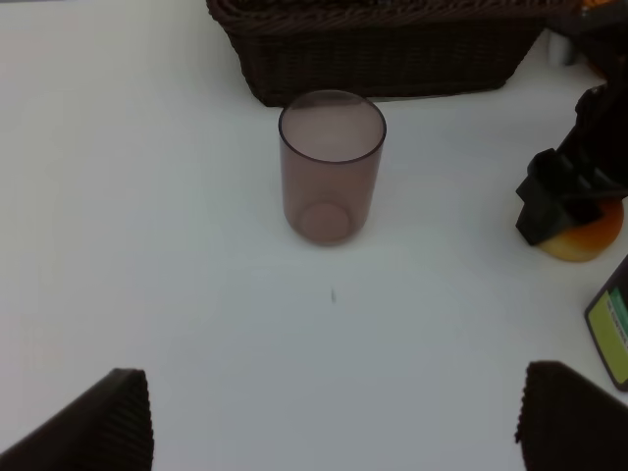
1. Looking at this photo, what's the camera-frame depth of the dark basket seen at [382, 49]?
roughly 478 mm
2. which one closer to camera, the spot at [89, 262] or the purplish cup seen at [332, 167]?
the purplish cup seen at [332, 167]
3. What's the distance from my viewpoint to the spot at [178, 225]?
roughly 440 mm
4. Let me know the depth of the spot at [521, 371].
roughly 382 mm
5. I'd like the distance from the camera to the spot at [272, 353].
roughly 380 mm
